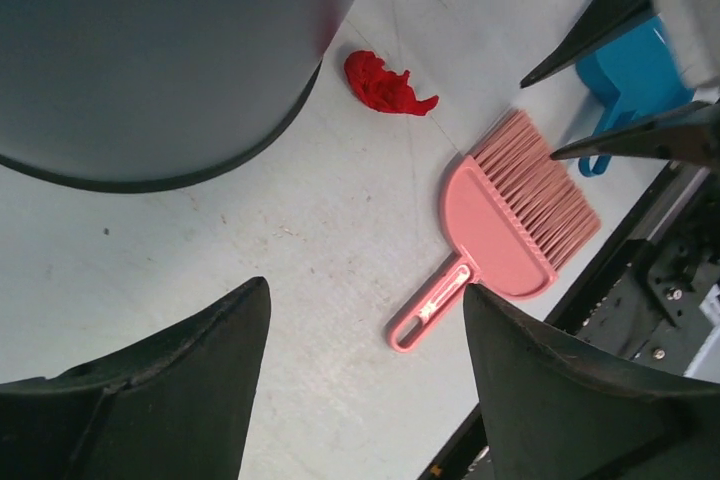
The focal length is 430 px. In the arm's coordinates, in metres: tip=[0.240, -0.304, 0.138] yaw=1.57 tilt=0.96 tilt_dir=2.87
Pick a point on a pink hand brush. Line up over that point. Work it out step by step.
Pink hand brush: pixel (517, 215)
Where the gripper would land: (293, 275)
Error right in the picture ≈ 0.169 m
Error up in the picture ≈ 0.041 m
Picture right, in the arm's axes = (cos(yaw), sin(yaw)) = (cos(1.57), sin(1.57)) = (0.001, 1.000)
Picture up, in the arm's axes = (-sin(yaw), cos(yaw)) = (-1.000, 0.001)
Move = error right * picture right + error up * picture up = 0.169 * (0.001, 1.000) + 0.041 * (-1.000, 0.001) = (-0.041, 0.169) m
Target = tip + move = (0.240, -0.304) + (-0.041, 0.169) = (0.199, -0.135) m
Length of the move = sqrt((-0.041)^2 + 0.169^2) = 0.174 m
Lined up already (within 0.02 m)? 0.174 >= 0.02, so no
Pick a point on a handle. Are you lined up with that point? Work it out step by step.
Handle: pixel (426, 309)
Where the gripper would land: (293, 275)
Error right in the picture ≈ 0.093 m
Error up in the picture ≈ -0.026 m
Picture right, in the arm's axes = (cos(yaw), sin(yaw)) = (cos(1.57), sin(1.57)) = (0.001, 1.000)
Picture up, in the arm's axes = (-sin(yaw), cos(yaw)) = (-1.000, 0.001)
Move = error right * picture right + error up * picture up = 0.093 * (0.001, 1.000) + (-0.026) * (-1.000, 0.001) = (0.026, 0.093) m
Target = tip + move = (0.240, -0.304) + (0.026, 0.093) = (0.266, -0.211) m
Length of the move = sqrt(0.026^2 + 0.093^2) = 0.097 m
Lined up (within 0.02 m)? 0.097 >= 0.02, so no
